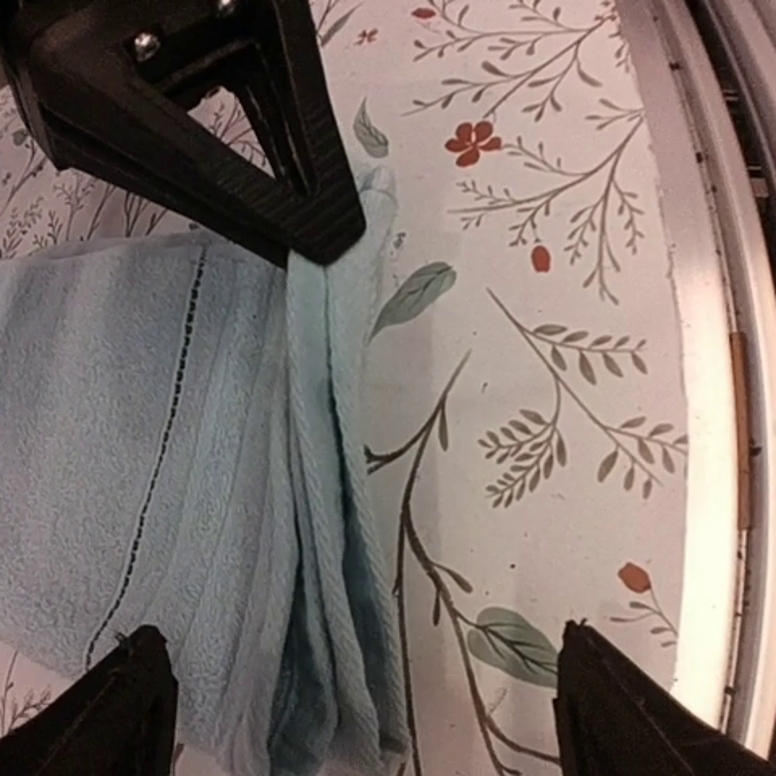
Q: Does the ray from the fingers go within 4 centimeters of the blue towel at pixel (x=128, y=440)? Answer in JSON.
A: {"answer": false}
Q: How far in the gripper's pointing direction does the blue towel lie beyond the fingertips? Give it in centimetres. Answer in JSON.
A: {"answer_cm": 8.8}
